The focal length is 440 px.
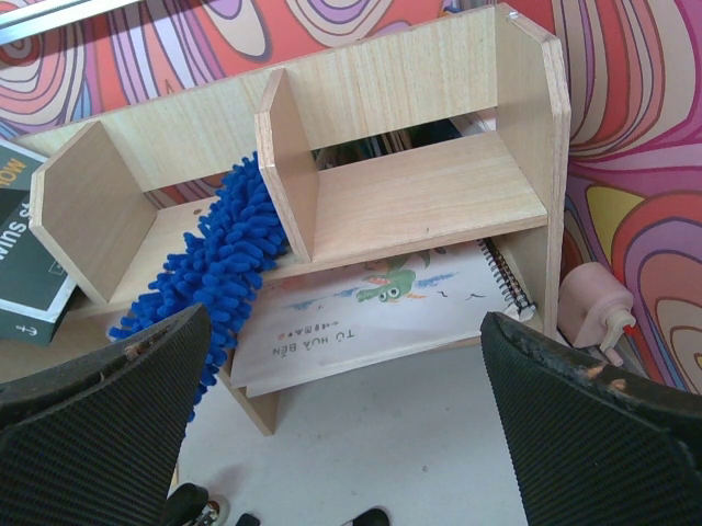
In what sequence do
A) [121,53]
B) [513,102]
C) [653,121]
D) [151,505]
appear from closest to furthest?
[151,505] → [513,102] → [653,121] → [121,53]

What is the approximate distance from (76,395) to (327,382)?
497 mm

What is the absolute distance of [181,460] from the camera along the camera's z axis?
1.727 ft

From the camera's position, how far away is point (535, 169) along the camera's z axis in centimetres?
32.3

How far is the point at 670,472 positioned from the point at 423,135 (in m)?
0.53

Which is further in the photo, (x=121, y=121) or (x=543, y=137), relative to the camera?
(x=121, y=121)

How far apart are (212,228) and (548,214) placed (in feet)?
0.84

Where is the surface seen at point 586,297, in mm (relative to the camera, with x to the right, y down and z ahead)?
(267, 34, 487)

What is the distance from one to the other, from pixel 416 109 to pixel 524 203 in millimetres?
139

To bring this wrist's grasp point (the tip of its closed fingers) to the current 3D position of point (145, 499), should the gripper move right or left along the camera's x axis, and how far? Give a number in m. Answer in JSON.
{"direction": "left", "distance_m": 0.048}

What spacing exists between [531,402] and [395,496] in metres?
0.38

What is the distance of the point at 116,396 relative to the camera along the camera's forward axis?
0.09 metres

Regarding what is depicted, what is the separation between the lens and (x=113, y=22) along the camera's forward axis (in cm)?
59.8

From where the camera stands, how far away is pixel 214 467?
0.51m

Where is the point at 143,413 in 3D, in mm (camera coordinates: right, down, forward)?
(-49, 34, 101)

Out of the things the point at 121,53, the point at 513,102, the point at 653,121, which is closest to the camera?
the point at 513,102

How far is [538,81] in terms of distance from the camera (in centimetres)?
28.1

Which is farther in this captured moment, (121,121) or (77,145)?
(121,121)

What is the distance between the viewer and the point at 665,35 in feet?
1.08

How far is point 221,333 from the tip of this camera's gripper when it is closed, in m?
0.16

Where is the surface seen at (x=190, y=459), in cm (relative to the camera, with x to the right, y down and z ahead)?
(-19.4, 23.4, 52.5)

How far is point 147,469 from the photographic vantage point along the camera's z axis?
0.341ft

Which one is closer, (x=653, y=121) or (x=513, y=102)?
(x=513, y=102)

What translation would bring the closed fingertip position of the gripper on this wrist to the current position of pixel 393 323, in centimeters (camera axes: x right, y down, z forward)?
(4.4, 3.7, 27.1)

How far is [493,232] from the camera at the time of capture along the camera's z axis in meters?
0.33

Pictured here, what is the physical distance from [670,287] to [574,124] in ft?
0.65

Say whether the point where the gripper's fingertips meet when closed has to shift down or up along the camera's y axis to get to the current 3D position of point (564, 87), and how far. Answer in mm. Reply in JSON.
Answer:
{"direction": "up", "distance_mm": 127}
